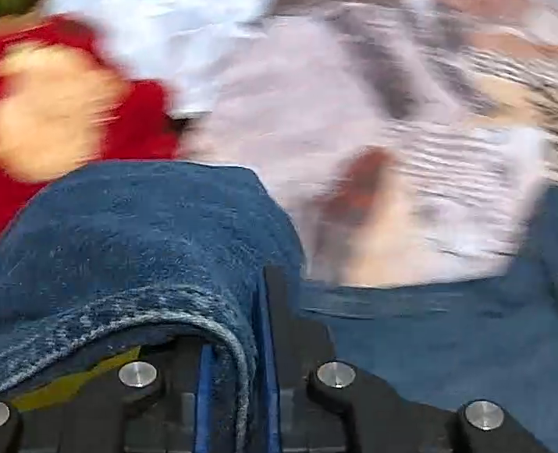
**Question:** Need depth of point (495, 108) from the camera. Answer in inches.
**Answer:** 18.9 inches

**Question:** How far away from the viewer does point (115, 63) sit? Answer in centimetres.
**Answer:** 46.4 centimetres

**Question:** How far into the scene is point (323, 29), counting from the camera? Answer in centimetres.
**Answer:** 52.3 centimetres

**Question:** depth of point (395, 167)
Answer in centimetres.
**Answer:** 41.1 centimetres

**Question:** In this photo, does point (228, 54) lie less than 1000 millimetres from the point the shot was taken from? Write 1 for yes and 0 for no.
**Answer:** 1

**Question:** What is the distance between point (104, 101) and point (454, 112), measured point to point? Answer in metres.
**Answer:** 0.367 metres

